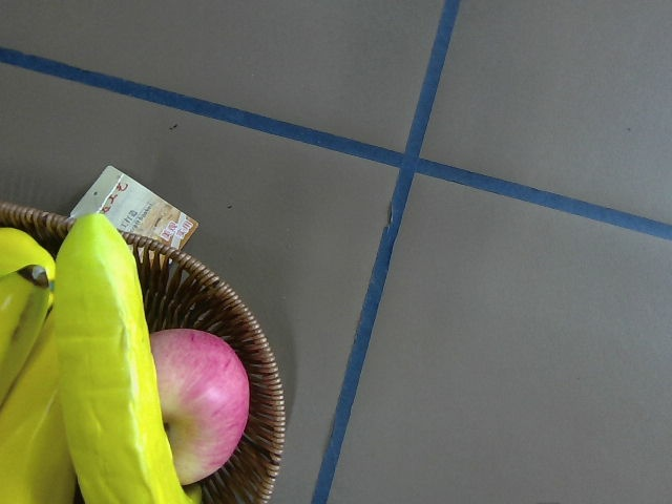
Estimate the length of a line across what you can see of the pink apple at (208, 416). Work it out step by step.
Actual size ≈ 7.5 cm
Endpoints: (194, 329), (217, 469)
Size in the image = √((217 - 194)² + (469 - 329)²) = 142 px
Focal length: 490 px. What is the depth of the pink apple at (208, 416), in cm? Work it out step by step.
Distance from the camera = focal length × actual size / size in the image = 490 × 7.5 / 142 = 25.9 cm
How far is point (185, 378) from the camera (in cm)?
24.3
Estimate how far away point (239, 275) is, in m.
0.33
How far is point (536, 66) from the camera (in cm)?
32.8
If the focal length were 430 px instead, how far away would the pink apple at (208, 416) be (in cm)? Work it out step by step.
Distance from the camera = focal length × actual size / size in the image = 430 × 7.5 / 142 = 22.7 cm
